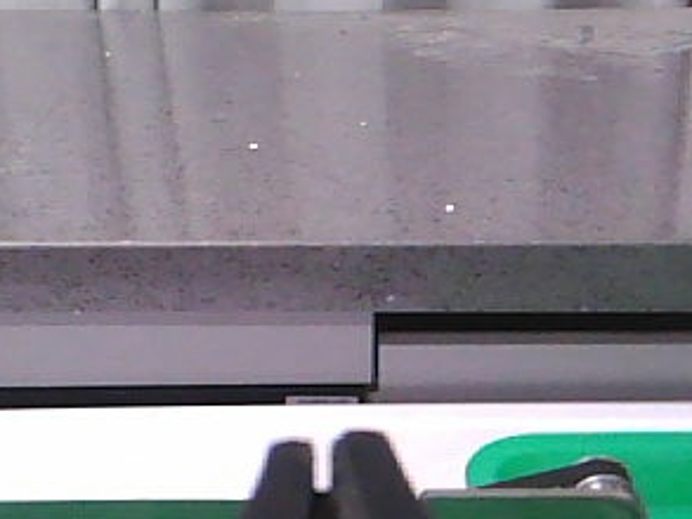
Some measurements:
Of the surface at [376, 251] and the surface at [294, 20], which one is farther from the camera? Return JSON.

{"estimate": "surface at [294, 20]"}

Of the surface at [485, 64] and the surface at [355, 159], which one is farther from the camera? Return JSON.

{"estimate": "surface at [485, 64]"}

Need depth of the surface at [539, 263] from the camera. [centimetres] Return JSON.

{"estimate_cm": 59.3}

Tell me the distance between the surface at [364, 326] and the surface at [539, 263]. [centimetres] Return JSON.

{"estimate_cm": 9.8}

